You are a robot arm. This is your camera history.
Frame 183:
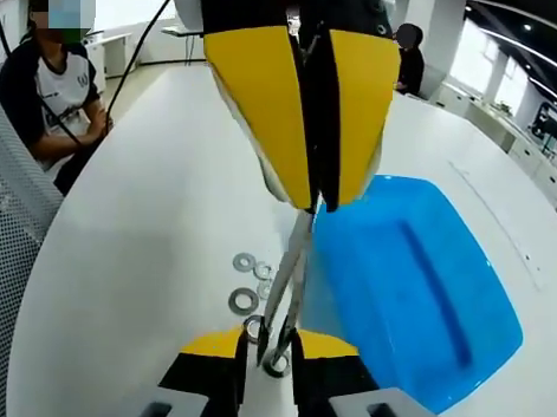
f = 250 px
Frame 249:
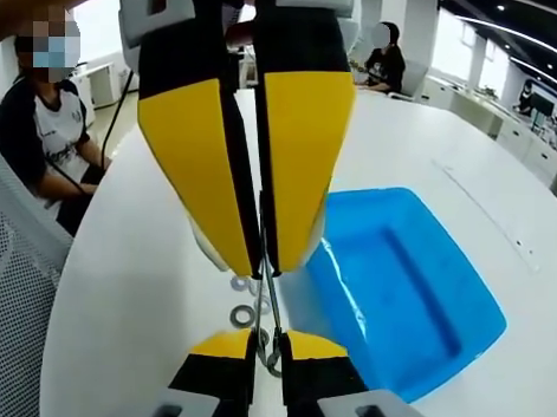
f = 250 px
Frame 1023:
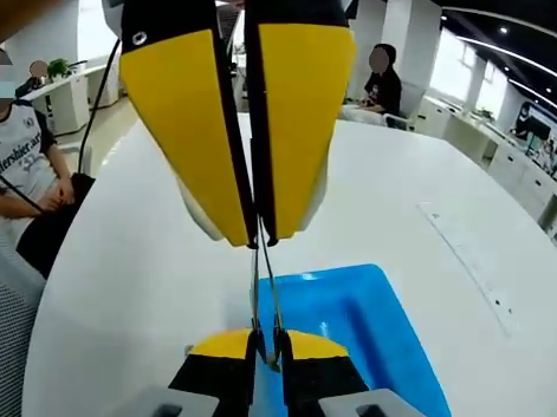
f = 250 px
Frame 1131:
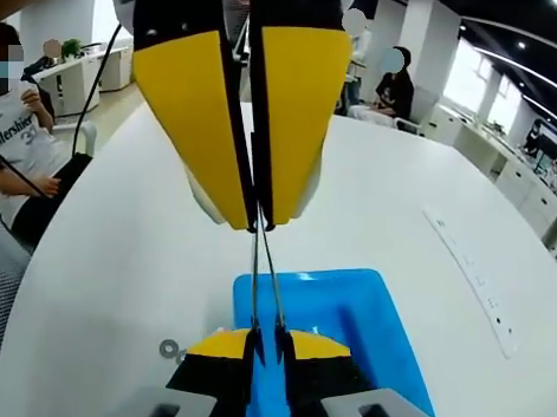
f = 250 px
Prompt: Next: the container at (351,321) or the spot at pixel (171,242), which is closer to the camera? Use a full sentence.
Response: Checking the container at (351,321) against the spot at pixel (171,242), the one with less depth is the container at (351,321).

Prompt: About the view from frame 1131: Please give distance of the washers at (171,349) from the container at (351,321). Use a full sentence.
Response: The distance from the washers at (171,349) to the container at (351,321) is 15.9 centimetres.

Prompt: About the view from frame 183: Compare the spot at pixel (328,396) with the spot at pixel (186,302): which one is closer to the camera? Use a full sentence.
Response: Between the spot at pixel (186,302) and the spot at pixel (328,396), the nearer to the camera turns out to be the spot at pixel (328,396).

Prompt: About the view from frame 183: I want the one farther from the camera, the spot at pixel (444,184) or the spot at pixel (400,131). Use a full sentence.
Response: Comparing how far the spot at pixel (444,184) and the spot at pixel (400,131) are from the camera, the farther is the spot at pixel (400,131).

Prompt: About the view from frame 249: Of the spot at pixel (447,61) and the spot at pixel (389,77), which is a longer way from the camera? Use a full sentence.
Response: Comparing the spot at pixel (447,61) with the spot at pixel (389,77), the object at greater depth is the spot at pixel (447,61).

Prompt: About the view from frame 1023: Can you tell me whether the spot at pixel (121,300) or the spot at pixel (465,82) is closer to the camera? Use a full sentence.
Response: Comparing the spot at pixel (121,300) and the spot at pixel (465,82), the smaller distance from the camera belongs to the spot at pixel (121,300).

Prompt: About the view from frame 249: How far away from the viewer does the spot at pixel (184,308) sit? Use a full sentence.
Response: The depth at the spot at pixel (184,308) is 17.3 centimetres.

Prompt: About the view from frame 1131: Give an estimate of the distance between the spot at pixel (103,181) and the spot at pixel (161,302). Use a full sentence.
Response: Taking depth into account, the spot at pixel (103,181) and the spot at pixel (161,302) are 22.4 centimetres apart.

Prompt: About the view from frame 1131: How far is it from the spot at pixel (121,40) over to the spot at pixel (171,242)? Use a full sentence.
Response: distance from the spot at pixel (121,40) to the spot at pixel (171,242) is roughly 464.4 centimetres

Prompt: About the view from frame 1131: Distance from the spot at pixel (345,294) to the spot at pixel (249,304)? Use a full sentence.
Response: Taking depth into account, the spot at pixel (249,304) and the spot at pixel (345,294) are 9.7 centimetres apart.

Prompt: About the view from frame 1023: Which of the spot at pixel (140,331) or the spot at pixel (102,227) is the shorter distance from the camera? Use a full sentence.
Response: Of the spot at pixel (140,331) and the spot at pixel (102,227), the one in front from the camera's view is the spot at pixel (140,331).

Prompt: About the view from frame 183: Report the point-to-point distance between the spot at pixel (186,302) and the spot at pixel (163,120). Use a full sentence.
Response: Measured in 3D, the distance from the spot at pixel (186,302) to the spot at pixel (163,120) is 28.8 centimetres.

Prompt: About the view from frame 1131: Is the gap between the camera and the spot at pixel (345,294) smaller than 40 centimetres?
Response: Yes.

